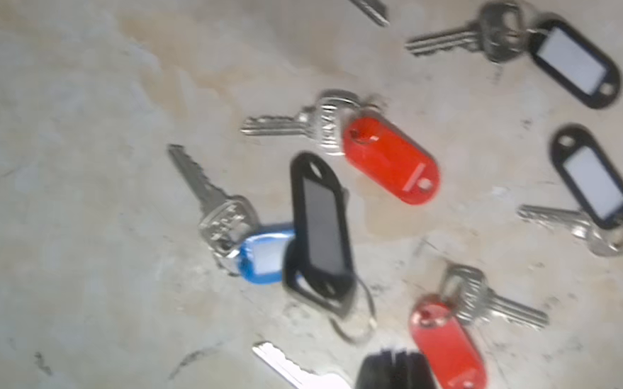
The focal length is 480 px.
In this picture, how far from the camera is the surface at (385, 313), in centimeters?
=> 22.8 cm or so.
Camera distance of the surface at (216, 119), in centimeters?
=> Looks like 22.1 cm.
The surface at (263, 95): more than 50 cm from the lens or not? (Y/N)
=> N
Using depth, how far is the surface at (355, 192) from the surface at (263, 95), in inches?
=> Around 2.3 in.
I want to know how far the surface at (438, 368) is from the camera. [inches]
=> About 8.9 in from the camera.
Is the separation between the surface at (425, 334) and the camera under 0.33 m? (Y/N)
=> Y
